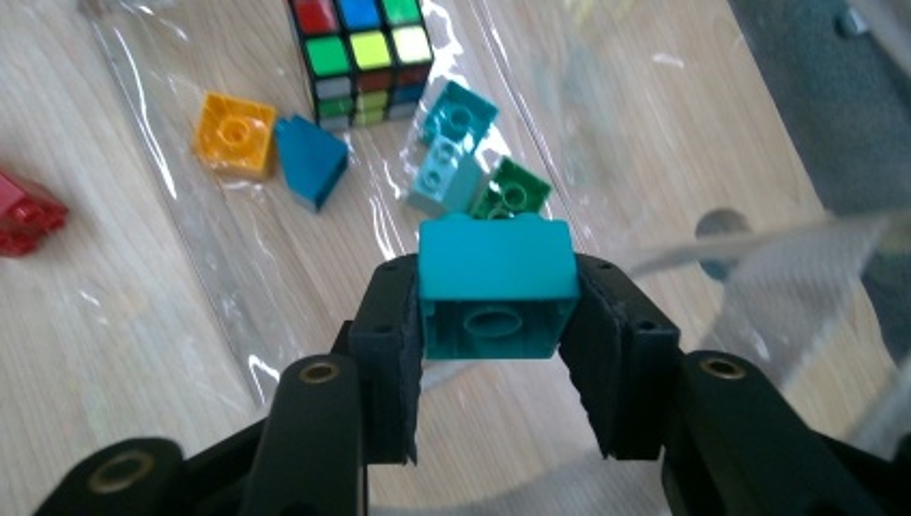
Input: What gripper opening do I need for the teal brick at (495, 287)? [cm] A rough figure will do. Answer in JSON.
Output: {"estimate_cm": 3}
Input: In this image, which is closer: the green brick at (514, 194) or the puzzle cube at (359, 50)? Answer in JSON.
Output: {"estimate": "puzzle cube"}
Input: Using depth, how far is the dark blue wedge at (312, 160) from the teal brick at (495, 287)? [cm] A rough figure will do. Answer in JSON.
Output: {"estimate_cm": 16}
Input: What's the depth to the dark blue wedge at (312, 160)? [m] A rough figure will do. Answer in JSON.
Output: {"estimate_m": 0.21}
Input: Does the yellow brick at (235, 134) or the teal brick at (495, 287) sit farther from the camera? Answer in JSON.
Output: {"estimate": "yellow brick"}
